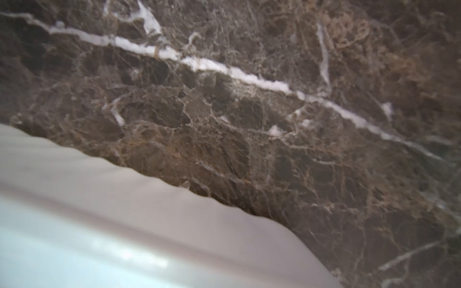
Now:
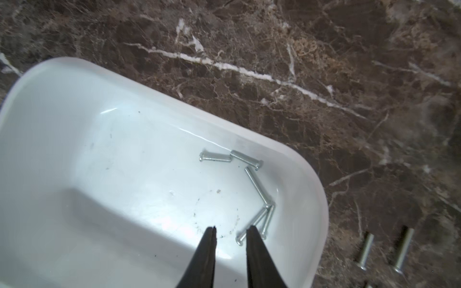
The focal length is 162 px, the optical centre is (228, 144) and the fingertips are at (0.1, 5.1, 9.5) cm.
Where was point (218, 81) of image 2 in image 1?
[190, 92]
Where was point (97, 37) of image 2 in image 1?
out of view
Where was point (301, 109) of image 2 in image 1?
[339, 145]
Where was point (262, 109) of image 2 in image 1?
[272, 145]
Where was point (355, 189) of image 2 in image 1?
[417, 273]
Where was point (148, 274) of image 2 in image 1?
out of view
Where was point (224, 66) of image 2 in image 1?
[202, 65]
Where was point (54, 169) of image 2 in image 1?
out of view
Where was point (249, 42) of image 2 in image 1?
[249, 19]
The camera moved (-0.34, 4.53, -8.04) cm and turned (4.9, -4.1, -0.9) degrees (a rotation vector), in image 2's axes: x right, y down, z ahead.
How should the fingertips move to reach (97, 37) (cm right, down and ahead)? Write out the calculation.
Match in image 1: out of view, so can't triangulate
Estimated depth ≈ 18.7 cm
Right of the camera ≈ -15.2 cm
Down from the camera ≈ -11.6 cm
Offset = (right, down, depth) − fingertips = (-15.2, -11.6, 18.7) − (0.1, 5.1, 9.5) = (-15.3, -16.7, 9.2) cm
Is that point where the fingertips would close? no
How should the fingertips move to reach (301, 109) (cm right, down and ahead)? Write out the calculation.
Match in image 1: (339, 145)
Lens distortion: small
With the camera's turn undone = (339, 145) rotated by (-4.9, 4.1, 0.9) degrees = (357, 161)
Disparity in x = 357 − 301 = 56 px
Pixels from centre = 357 − 228 = 129 px
Depth = (focal length × move right − pixels from centre × move ahead) / disparity = (162 × (-0.34) − 129 × (-8.04)) / 56 = (-55.08 − (-1037.16)) / 56 = 982.08 / 56 = 17.5 cm
Right of the camera ≈ 8.0 cm
Down from the camera ≈ -3.5 cm
Offset = (right, down, depth) − fingertips = (8.0, -3.5, 17.5) − (0.1, 5.1, 9.5) = (7.9, -8.6, 8.0) cm
Is that point where the fingertips would close? no
